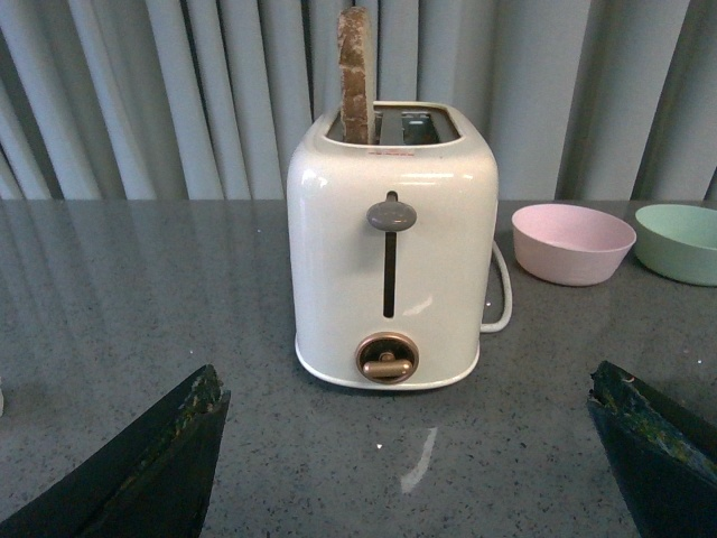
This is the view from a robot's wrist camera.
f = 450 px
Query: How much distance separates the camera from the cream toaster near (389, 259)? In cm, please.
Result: Relative to the camera, the cream toaster near (389, 259) sits at a depth of 24.4 centimeters.
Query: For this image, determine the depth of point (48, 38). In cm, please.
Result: Seen from the camera, point (48, 38) lies at a depth of 55.7 centimeters.
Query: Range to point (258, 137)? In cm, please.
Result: In camera coordinates, point (258, 137) has a depth of 59.8 centimeters.
